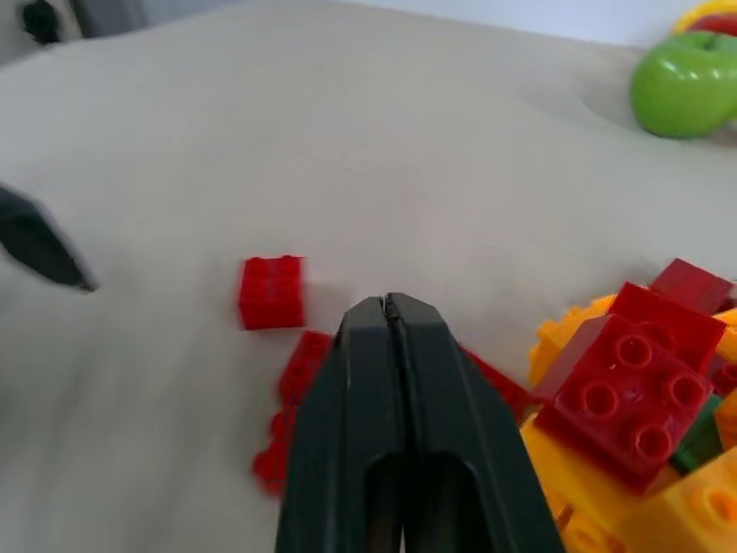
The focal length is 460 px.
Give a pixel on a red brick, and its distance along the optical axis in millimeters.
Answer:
(627, 386), 107 millimeters

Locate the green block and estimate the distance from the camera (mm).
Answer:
(705, 433), 121 mm

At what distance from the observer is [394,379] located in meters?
0.066

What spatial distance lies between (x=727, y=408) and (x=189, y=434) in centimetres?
16.6

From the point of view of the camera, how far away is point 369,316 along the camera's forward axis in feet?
0.267

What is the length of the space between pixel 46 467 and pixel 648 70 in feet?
1.392

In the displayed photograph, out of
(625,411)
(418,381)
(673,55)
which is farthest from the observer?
(673,55)

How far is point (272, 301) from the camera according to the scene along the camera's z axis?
182 mm

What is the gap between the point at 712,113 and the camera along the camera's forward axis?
12.40 inches

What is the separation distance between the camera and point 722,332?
0.119m

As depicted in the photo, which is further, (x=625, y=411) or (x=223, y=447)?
(x=223, y=447)

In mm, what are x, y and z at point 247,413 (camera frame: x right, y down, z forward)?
(-42, 50, 167)

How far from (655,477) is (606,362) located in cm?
2.7

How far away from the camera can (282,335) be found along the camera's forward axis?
195 millimetres

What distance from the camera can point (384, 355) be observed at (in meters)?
0.069

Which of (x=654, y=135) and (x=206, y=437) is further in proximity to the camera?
(x=654, y=135)

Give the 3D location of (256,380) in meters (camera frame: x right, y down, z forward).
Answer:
(-0.041, 0.041, 0.178)

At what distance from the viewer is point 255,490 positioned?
145 millimetres

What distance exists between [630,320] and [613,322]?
16 mm
